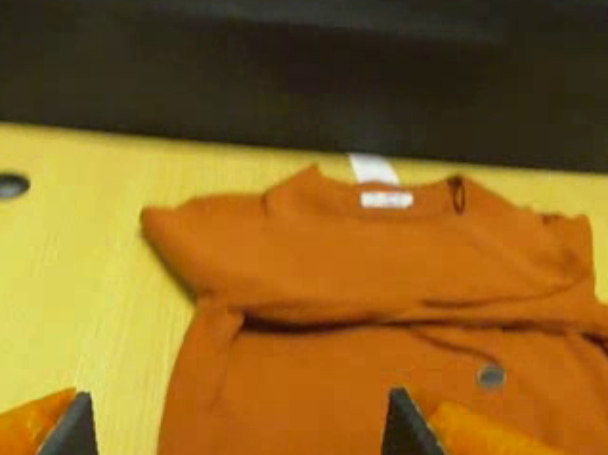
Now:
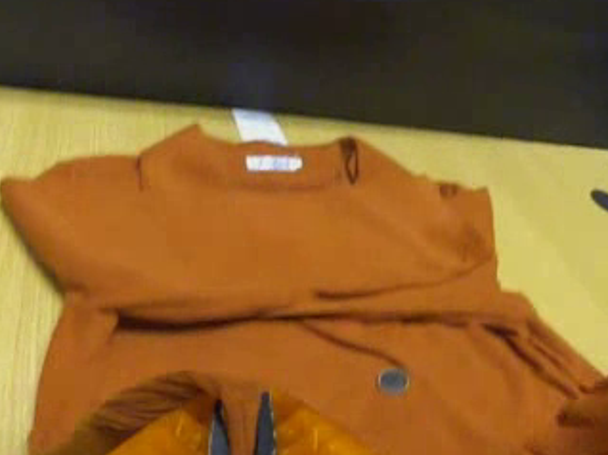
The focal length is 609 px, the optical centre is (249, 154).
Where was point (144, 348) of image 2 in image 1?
[264, 348]
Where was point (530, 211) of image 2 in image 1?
out of view
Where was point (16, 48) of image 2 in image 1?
[150, 101]
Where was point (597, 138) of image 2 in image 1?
out of view
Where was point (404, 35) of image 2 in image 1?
[502, 76]
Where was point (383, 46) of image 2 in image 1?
[484, 88]
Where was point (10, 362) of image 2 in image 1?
[144, 363]
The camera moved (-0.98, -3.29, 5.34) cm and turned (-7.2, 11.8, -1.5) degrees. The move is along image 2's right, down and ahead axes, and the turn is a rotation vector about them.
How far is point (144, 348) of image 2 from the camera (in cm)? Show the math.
Same point in image 1: (264, 348)
Lens distortion: too large to triangulate
Depth by eye ≈ 33.7 cm
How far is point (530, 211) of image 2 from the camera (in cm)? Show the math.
Same point in image 1: out of view, so can't triangulate
Depth by eye ≈ 60.1 cm
